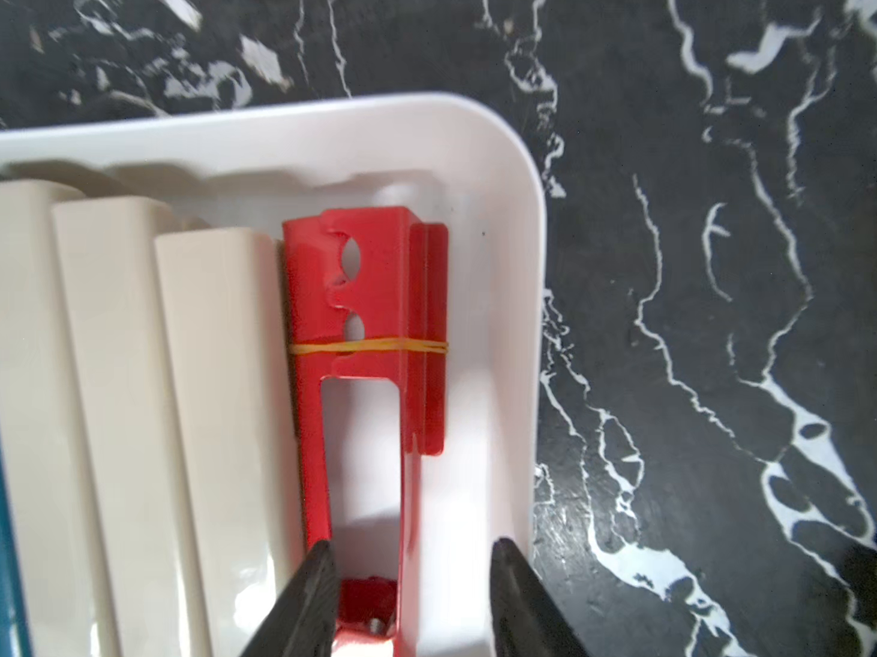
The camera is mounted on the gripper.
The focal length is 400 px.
Looking down the gripper's axis, the fingertips are behind the red pliers at (354, 401) by 5 cm.
The lateral shift required before the jaws line up with the red pliers at (354, 401) is 2 cm left.
